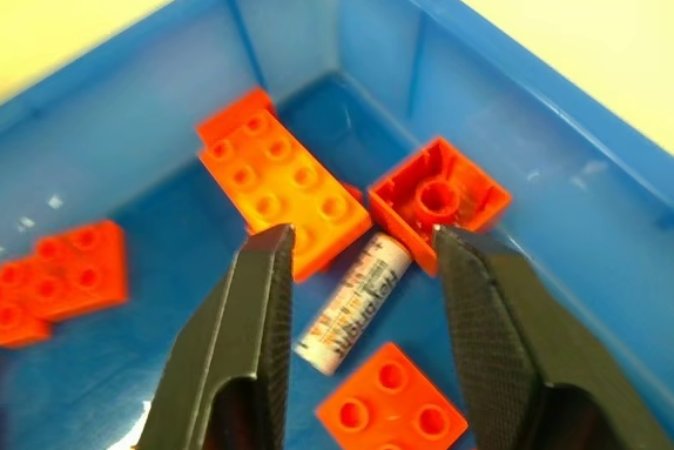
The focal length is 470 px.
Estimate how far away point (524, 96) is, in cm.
11.4
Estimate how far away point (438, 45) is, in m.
0.13
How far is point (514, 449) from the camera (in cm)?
6.5
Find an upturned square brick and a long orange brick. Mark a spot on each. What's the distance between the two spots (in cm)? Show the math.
Upturned square brick: pixel (437, 200), depth ≈ 15.2 cm
Long orange brick: pixel (281, 186), depth ≈ 16.0 cm
Offset in the image plane ≈ 5.2 cm
Depth offset = 16.0 - 15.2 = 0.8 cm
Straight-line distance = √(offset in the image plane² + depth offset²) = √(5.2² + 0.8²) = 5.3 cm
